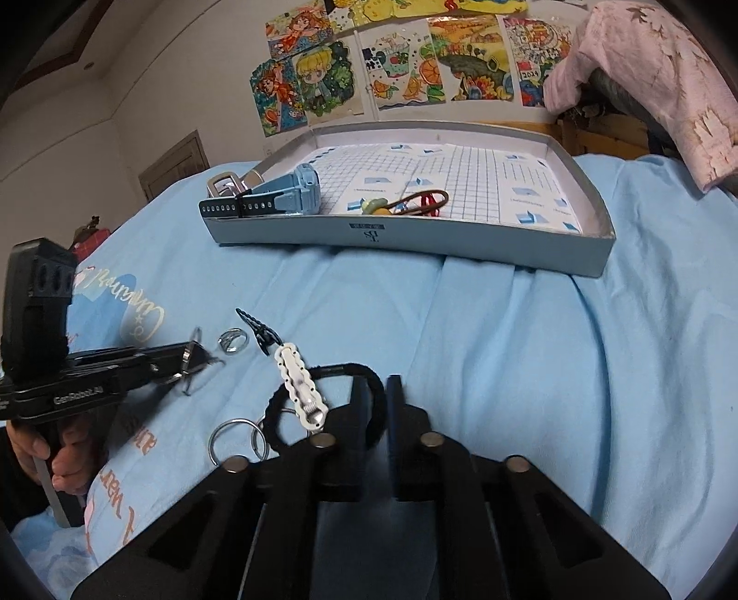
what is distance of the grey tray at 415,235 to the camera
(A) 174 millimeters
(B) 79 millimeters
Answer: (A) 174 millimeters
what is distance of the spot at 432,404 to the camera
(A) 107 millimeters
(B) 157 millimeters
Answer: (A) 107 millimeters
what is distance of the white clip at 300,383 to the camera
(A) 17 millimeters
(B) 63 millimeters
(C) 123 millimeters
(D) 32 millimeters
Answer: (C) 123 millimeters
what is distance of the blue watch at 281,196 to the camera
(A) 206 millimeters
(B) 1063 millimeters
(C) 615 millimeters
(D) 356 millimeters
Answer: (A) 206 millimeters
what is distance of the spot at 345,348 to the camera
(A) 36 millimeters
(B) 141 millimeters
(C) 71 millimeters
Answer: (B) 141 millimeters
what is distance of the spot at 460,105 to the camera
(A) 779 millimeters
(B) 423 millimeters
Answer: (A) 779 millimeters
